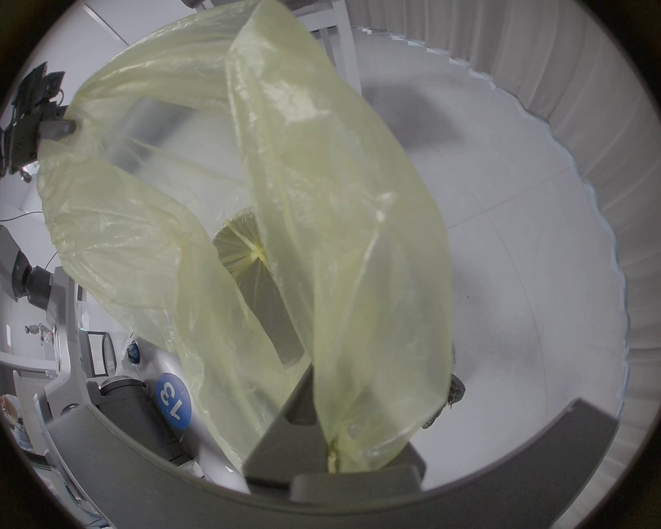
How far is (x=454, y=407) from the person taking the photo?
29.8 centimetres

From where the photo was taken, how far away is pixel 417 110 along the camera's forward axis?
1.606 ft

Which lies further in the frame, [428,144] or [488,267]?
[428,144]

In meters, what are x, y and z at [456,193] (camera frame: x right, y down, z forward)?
(0.340, -0.195, 0.401)

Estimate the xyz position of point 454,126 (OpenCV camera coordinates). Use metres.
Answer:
(0.430, -0.479, 0.442)

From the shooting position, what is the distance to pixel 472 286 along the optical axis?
0.350 metres

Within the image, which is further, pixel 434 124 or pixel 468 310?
pixel 434 124

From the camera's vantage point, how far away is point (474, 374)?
0.306 m

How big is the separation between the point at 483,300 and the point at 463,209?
9.28 inches

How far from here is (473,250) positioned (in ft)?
1.192

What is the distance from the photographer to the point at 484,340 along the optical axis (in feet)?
1.038

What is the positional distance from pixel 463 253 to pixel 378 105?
62.0 cm

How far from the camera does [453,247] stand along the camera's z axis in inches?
14.86

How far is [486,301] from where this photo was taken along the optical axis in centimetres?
33.4

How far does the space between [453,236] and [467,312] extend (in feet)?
0.604

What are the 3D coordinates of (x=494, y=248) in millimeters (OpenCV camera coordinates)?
(413, -41, 349)

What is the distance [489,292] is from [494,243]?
12.7 centimetres

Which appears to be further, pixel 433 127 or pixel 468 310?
pixel 433 127

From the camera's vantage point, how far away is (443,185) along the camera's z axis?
41.3 cm

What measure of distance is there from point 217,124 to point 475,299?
1.456 meters

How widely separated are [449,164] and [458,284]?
1.154ft
